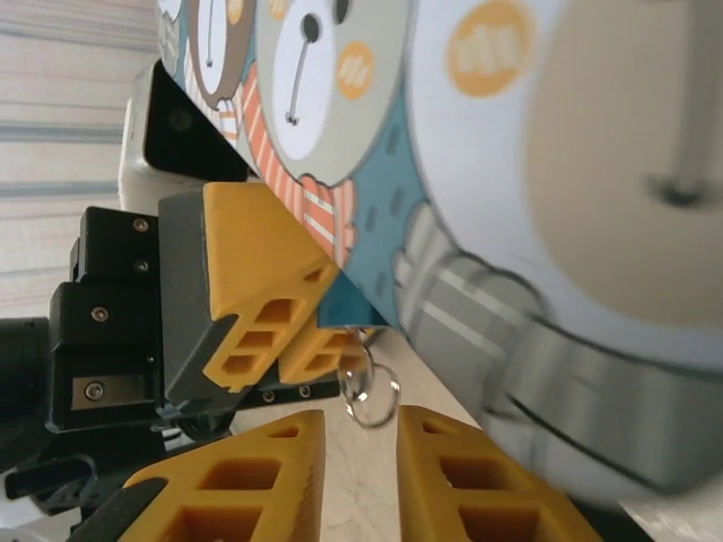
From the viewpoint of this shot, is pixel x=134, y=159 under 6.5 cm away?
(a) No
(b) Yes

a

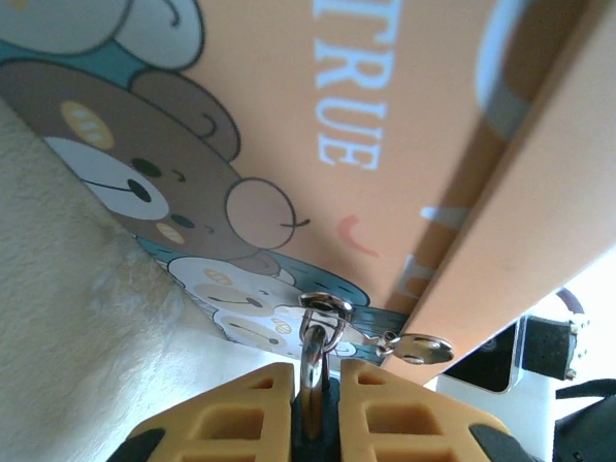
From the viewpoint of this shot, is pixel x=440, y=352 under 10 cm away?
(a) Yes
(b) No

a

